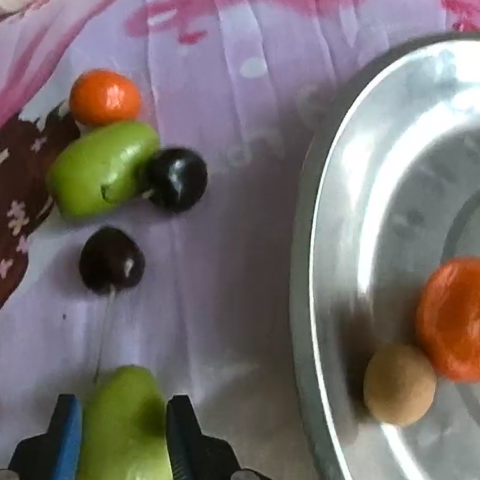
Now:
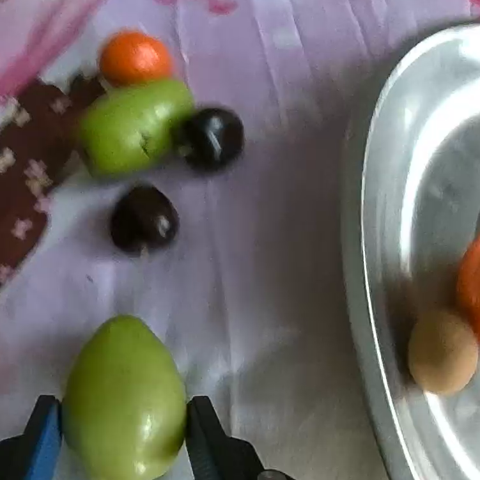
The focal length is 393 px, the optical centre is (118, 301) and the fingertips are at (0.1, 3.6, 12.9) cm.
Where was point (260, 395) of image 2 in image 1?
[220, 427]
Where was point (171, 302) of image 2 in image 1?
[139, 339]
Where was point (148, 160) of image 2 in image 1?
[111, 205]
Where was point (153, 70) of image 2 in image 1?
[120, 110]
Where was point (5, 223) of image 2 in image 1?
out of view
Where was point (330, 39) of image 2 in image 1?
[297, 66]
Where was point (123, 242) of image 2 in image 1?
[93, 283]
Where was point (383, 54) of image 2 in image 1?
[350, 78]
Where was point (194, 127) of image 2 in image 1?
[158, 169]
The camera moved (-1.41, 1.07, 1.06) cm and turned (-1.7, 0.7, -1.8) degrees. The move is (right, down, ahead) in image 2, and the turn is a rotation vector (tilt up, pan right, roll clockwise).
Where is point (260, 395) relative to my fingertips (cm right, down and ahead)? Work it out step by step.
Same point in image 1: (220, 427)
Lens distortion: large, but it mostly cancels out here
Without the rotation = (220, 427) rotated by (1.7, -0.7, 1.8) degrees = (210, 417)
Disparity in x = 210 - 260 = -50 px
Pixels from centre = 210 - 118 = 92 px
Depth = (focal length * move right - pixels from centre * move ahead) / disparity = (393 * (-1.41) - 92 * 1.06) / (-50) = (-554.13 - 97.52) / (-50) = -651.65 / (-50) = 13.0 cm
Right of the camera ≈ 5.0 cm
Down from the camera ≈ 3.3 cm
Offset = (right, down, depth) - fingertips = (5.0, 3.3, 13.0) - (0.1, 3.6, 12.9) = (4.9, -0.3, 0.1) cm
If I closed now, would that point be between the fingertips? maybe
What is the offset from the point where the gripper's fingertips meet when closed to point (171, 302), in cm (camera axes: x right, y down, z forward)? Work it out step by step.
Same point in image 1: (139, 339)
Lens distortion: small
Without the rotation = (139, 339) rotated by (1.7, -0.7, 1.8) degrees = (133, 328)
Disparity in x = 133 - 171 = -38 px
Pixels from centre = 133 - 118 = 15 px
Depth = (focal length * move right - pixels from centre * move ahead) / disparity = (393 * (-1.41) - 15 * 1.06) / (-38) = (-554.13 - 15.9) / (-38) = -570.03 / (-38) = 15.0 cm
Right of the camera = (x - centre x) * depth / focal length = (171 - 118) * 15.0 / 393 = 2.0 cm
Down from the camera = (y - centre y) * depth / focal length = (302 - 301) * 15.0 / 393 = 0.0 cm
Offset = (right, down, depth) - fingertips = (2.0, 0.0, 15.0) - (0.1, 3.6, 12.9) = (1.9, -3.6, 2.1) cm
If I closed now, would that point be between the fingertips? no
